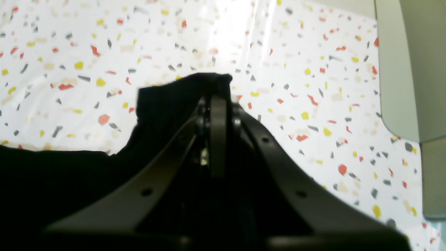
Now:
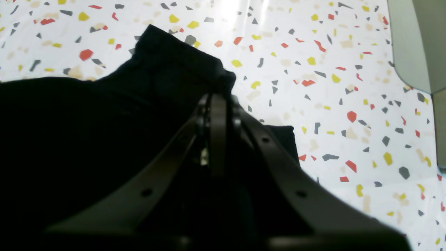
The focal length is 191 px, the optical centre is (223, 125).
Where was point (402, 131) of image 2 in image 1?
[389, 183]
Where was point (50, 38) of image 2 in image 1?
[70, 104]
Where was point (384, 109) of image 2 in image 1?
[372, 161]
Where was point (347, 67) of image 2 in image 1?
[337, 120]
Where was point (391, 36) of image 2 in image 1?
[379, 86]
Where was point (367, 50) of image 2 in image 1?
[356, 102]
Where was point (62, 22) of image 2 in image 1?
[81, 88]
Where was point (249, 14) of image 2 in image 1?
[247, 71]
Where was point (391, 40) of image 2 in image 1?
[379, 91]
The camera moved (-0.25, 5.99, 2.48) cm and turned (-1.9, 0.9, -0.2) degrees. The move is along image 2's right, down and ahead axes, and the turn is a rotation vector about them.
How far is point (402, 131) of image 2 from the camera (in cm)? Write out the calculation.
Same point in image 1: (389, 183)
Lens distortion: small
With the camera's turn undone = (389, 183) rotated by (1.9, -0.9, 0.2) degrees = (382, 176)
Shift in y = 176 - 131 = 45 px
Pixels from centre = 176 - 125 = 51 px
Depth = (focal length × move down - pixels from centre × move ahead) / shift = (191 × 5.99 - 51 × 2.48) / 45 = (1144.09 - 126.48) / 45 = 1017.61 / 45 = 22.6 cm
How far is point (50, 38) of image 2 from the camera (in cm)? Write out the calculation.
Same point in image 1: (70, 104)
Lens distortion: small
With the camera's turn undone = (70, 104) rotated by (1.9, -0.9, 0.2) degrees = (64, 97)
Shift in y = 97 - 38 = 59 px
Pixels from centre = 97 - 125 = -28 px
Depth = (focal length × move down - pixels from centre × move ahead) / shift = (191 × 5.99 - (-28) × 2.48) / 59 = (1144.09 - (-69.44)) / 59 = 1213.53 / 59 = 20.6 cm
